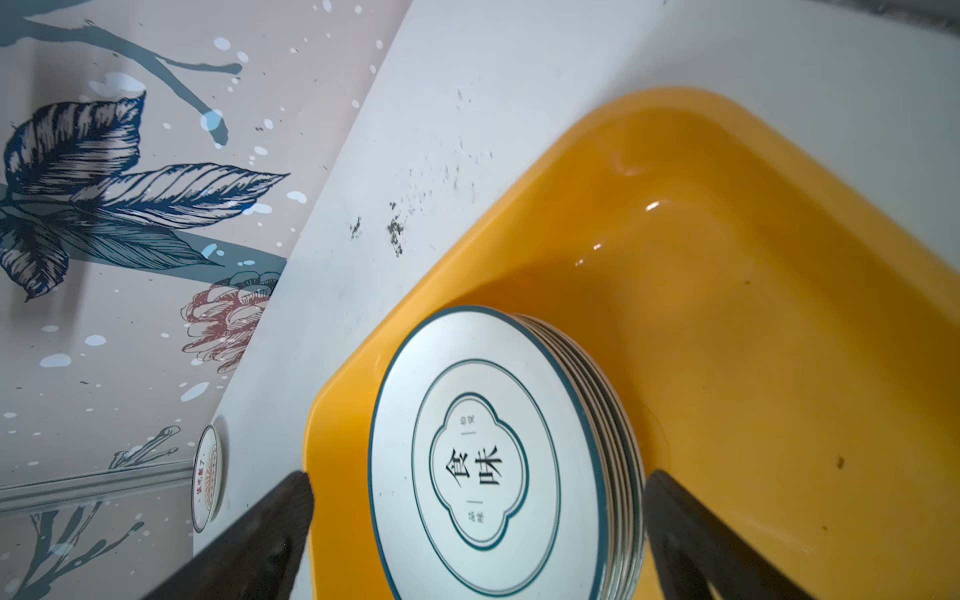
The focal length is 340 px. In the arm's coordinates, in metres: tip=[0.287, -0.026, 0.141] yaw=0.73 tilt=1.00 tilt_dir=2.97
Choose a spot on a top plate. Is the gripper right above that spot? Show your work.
Top plate: pixel (488, 498)
Where the gripper would land: (592, 451)
Error right in the picture ≈ -0.070 m
Error up in the picture ≈ -0.033 m
Picture right, in the arm's axes = (cos(yaw), sin(yaw)) = (cos(0.73), sin(0.73)) = (0.745, 0.667)
Picture up, in the arm's axes = (-sin(yaw), cos(yaw)) = (-0.667, 0.745)
Move = error right * picture right + error up * picture up = -0.070 * (0.745, 0.667) + (-0.033) * (-0.667, 0.745) = (-0.030, -0.071) m
Goal = tip + move = (0.287, -0.026) + (-0.030, -0.071) = (0.257, -0.097) m
Distance to move = sqrt((-0.030)^2 + (-0.071)^2) = 0.077 m
Lined up (within 0.02 m)? 0.077 >= 0.02, so no
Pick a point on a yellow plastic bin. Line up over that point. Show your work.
Yellow plastic bin: pixel (761, 313)
Where the gripper would land: (592, 451)
Error right in the picture ≈ 0.063 m
Error up in the picture ≈ 0.056 m
Picture right, in the arm's axes = (cos(yaw), sin(yaw)) = (cos(0.73), sin(0.73)) = (0.745, 0.667)
Picture up, in the arm's axes = (-sin(yaw), cos(yaw)) = (-0.667, 0.745)
Move = error right * picture right + error up * picture up = 0.063 * (0.745, 0.667) + 0.056 * (-0.667, 0.745) = (0.010, 0.084) m
Goal = tip + move = (0.287, -0.026) + (0.010, 0.084) = (0.297, 0.058) m
Distance to move = sqrt(0.010^2 + 0.084^2) = 0.085 m
Lined up to begin with (within 0.02 m)? 0.085 >= 0.02, so no
